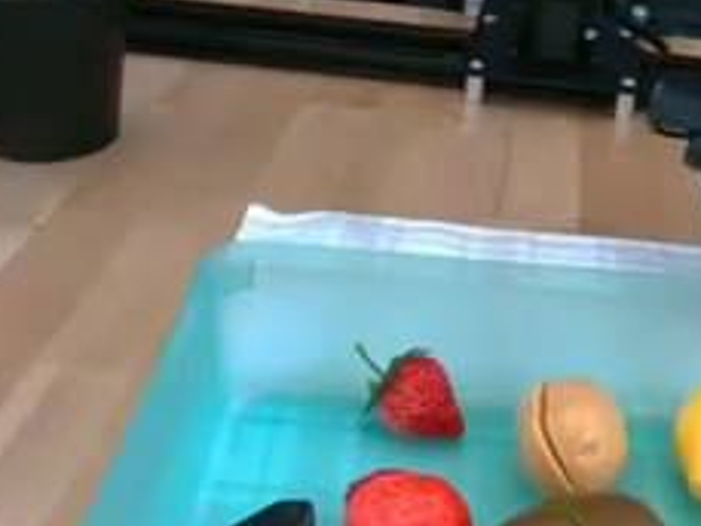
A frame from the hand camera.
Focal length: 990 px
### Depth to the spot at (206, 117), please.
67.7 centimetres.

### Find the depth of the spot at (10, 295).
49.0 centimetres.

### Farther one, the spot at (439, 331) or the spot at (310, 237)?
The spot at (310, 237).

### Given the spot at (347, 448) and the spot at (518, 47), return the one farther from the camera.
The spot at (518, 47).

### Based on this photo, what's the distance between the spot at (439, 331) and the spot at (206, 117)?
32.7 centimetres.

